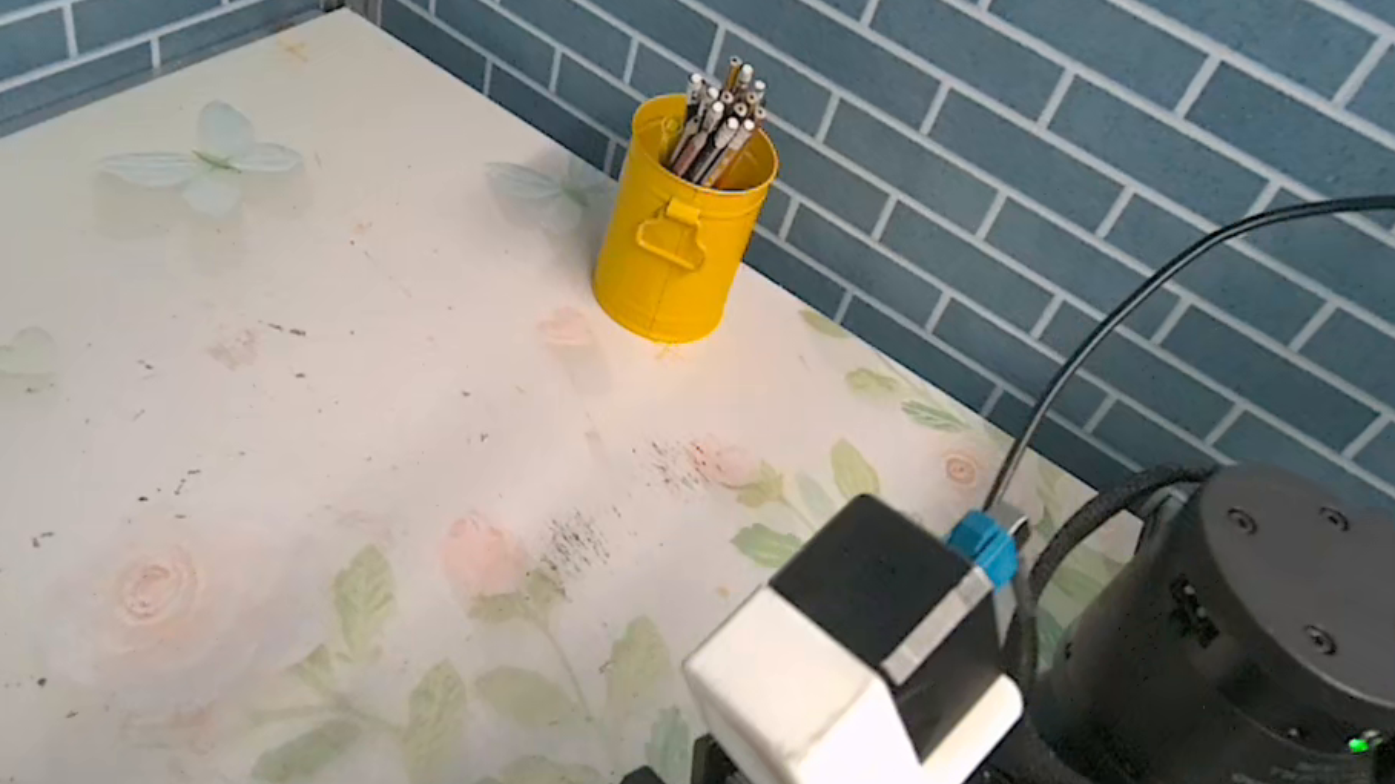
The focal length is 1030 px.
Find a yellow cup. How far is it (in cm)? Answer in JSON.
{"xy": [680, 229], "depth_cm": 60.9}
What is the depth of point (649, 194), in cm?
60.8
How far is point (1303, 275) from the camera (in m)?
0.590
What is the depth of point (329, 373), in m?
0.576
